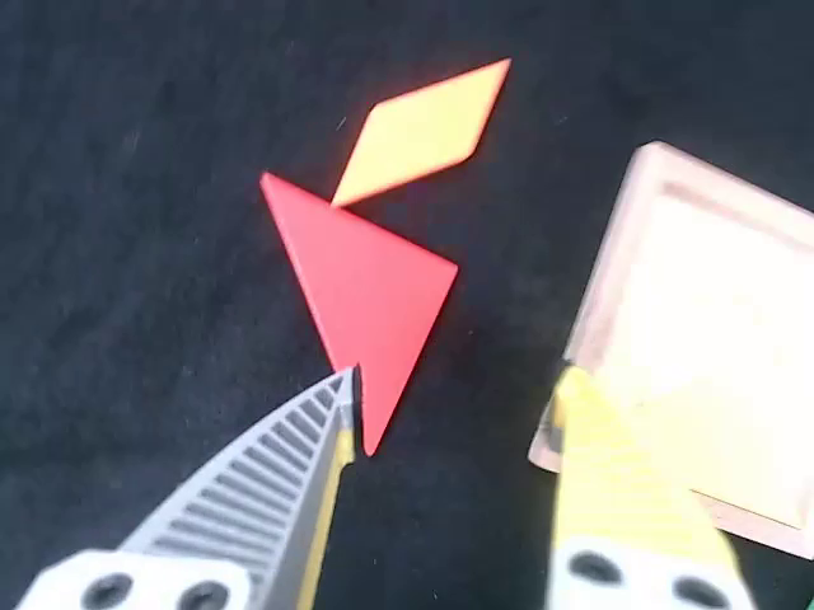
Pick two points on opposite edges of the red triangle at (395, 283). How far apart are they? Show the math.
Physical size ≈ 5.1 cm
Edges: (313, 316), (450, 262)
Apparent size = sqrt((450 - 313)^2 + (316 - 262)^2) = 147 px
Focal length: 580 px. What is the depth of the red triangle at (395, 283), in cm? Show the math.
Distance from the camera = focal length * physical size / apparent size = 580 * 5.1 / 147 = 20.1 cm
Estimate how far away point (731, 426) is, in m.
0.217
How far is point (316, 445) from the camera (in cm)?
10.3
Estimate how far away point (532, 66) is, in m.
0.206
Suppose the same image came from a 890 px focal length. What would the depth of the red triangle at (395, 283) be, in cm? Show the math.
Distance from the camera = focal length * physical size / apparent size = 890 * 5.1 / 147 = 30.9 cm
